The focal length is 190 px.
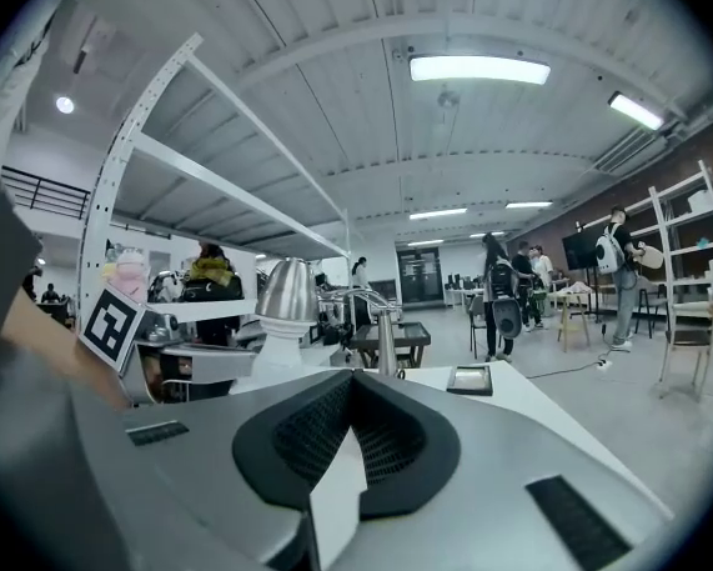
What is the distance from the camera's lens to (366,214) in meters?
4.338

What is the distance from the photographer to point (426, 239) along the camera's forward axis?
15.322ft

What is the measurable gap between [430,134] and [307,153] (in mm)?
1600

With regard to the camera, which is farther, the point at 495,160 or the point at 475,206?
the point at 475,206

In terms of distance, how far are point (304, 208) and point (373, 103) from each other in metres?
1.314

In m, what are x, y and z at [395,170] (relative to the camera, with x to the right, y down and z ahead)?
(0.579, -1.696, 2.468)

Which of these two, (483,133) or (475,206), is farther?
(475,206)

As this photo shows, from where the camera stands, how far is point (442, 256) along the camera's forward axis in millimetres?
4849

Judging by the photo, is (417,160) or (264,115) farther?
(417,160)

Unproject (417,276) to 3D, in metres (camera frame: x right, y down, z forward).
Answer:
(1.634, -0.223, 4.883)

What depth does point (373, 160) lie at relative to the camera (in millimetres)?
2385

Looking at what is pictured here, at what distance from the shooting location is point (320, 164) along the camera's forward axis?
2369mm

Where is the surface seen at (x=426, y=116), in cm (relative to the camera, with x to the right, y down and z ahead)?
(79.3, -187.2, 157.4)

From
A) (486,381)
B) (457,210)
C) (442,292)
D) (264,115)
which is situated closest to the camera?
(486,381)

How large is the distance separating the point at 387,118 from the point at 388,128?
0.155 meters

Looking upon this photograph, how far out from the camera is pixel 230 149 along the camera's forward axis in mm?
758

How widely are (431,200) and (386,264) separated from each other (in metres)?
1.915

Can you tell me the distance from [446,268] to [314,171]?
4079 mm

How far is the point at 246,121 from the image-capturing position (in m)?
0.612

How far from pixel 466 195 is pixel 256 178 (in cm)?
415.2

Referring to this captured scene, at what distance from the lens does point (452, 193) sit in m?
3.413

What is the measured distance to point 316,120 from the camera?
5.205 ft

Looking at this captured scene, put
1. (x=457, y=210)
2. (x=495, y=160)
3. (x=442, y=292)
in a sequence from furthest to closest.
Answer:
(x=442, y=292), (x=457, y=210), (x=495, y=160)
